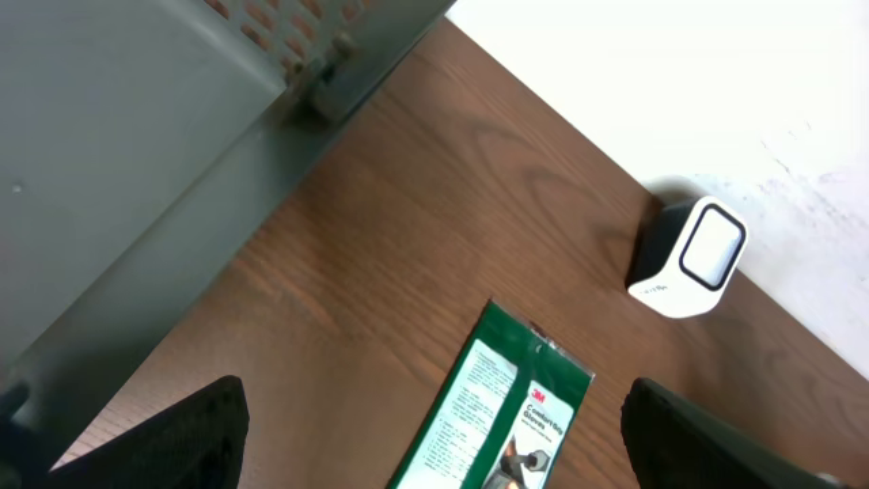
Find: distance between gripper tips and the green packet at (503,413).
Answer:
Looks like 33.9 centimeters.
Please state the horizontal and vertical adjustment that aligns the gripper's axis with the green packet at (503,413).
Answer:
Move the gripper 6.1 centimeters to the right and 24.5 centimeters down.
